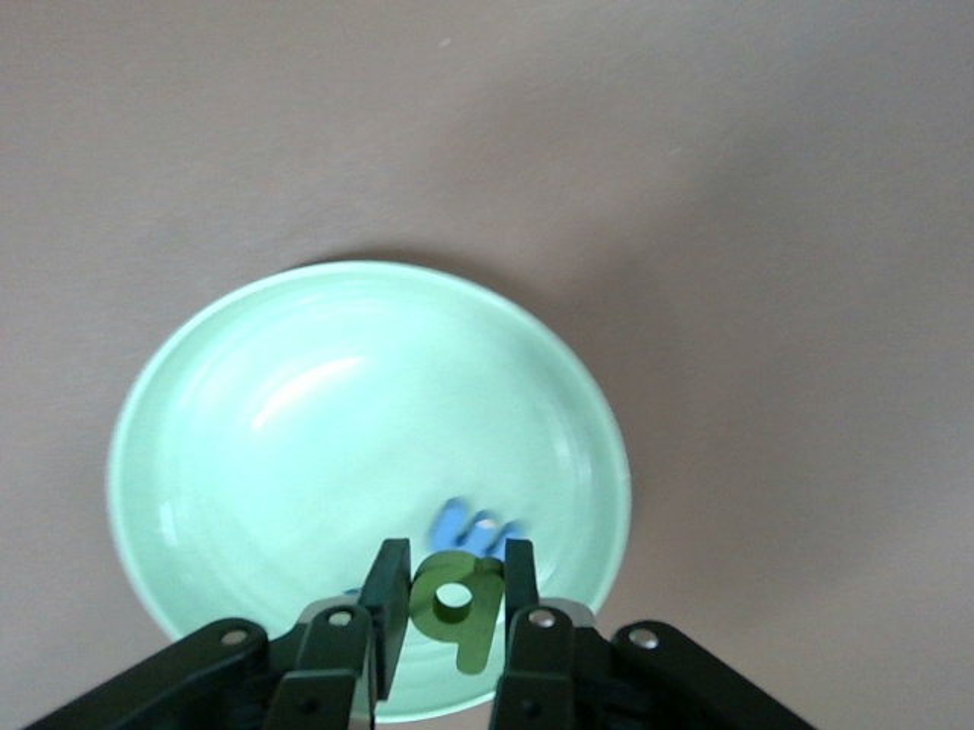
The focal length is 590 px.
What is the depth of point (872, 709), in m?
0.30
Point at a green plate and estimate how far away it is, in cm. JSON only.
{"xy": [309, 418], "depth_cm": 24.1}
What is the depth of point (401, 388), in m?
0.24
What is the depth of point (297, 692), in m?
0.09
